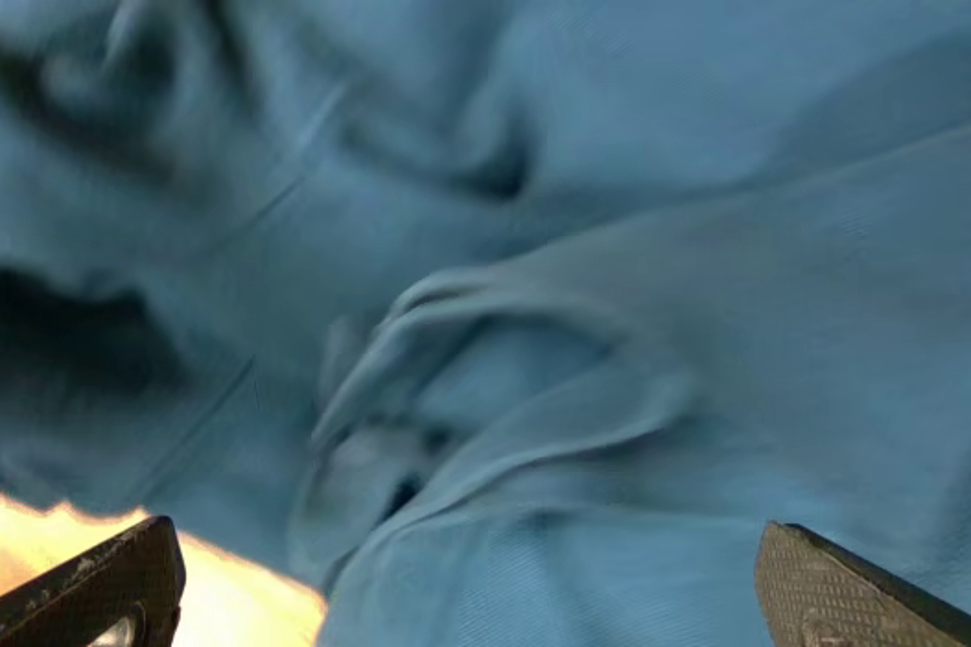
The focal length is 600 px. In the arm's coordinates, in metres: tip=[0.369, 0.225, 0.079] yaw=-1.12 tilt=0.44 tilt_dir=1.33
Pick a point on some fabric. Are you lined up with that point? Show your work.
Fabric: pixel (655, 341)
Spot straight below the gripper: (582, 411)
Error right in the picture ~ 0.018 m
Error up in the picture ~ 0.021 m
Picture right, in the arm's axes = (cos(yaw), sin(yaw)) = (cos(-1.12), sin(-1.12)) = (0.436, -0.900)
Picture up, in the arm's axes = (-sin(yaw), cos(yaw)) = (0.900, 0.436)
Move = error right * picture right + error up * picture up = 0.018 * (0.436, -0.900) + 0.021 * (0.900, 0.436) = (0.027, -0.007) m
Target = tip + move = (0.369, 0.225) + (0.027, -0.007) = (0.396, 0.218) m
Length of the move = sqrt(0.027**2 + (-0.007)**2) = 0.028 m
Lined up (within 0.02 m)? 0.028 >= 0.02, so no
